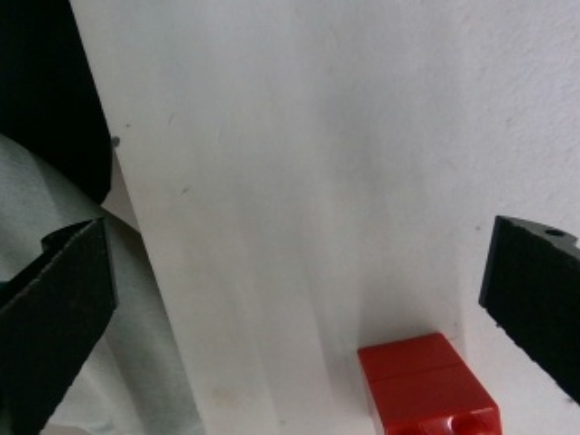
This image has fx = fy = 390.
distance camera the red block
In this image, the depth of the red block is roughly 12.4cm.
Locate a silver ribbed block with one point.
The camera can't see the silver ribbed block from here.
